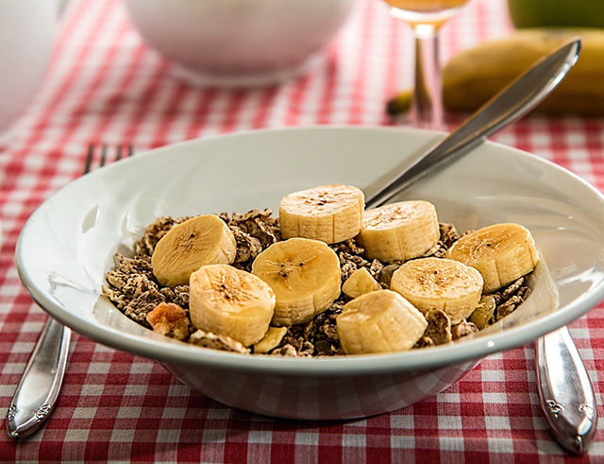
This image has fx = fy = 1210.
How much does the toasted oat flake at [216, 342] measure along its longest side, in inches? -> 0.8
In the real world, how wide is the dried fruit piece at [169, 320], in inches? -> 0.5
Of the toasted oat flake at [216, 342] and the silver fork at [48, 356], which one is farther from the camera? -> silver fork
How far does the banana slice at [497, 253] extend at its longest, in inches? -> 1.4
